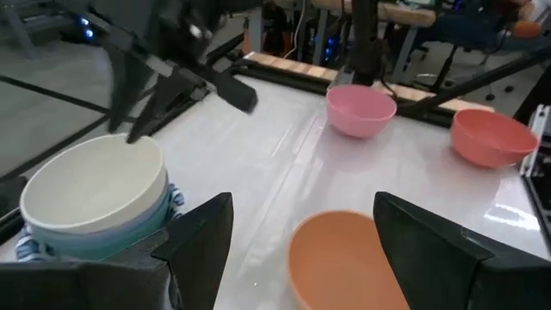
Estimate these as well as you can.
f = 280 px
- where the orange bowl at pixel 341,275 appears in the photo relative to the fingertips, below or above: Below.
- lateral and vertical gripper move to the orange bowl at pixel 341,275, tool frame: 75 mm to the right, then 222 mm down.
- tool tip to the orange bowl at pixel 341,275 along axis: 204 mm.
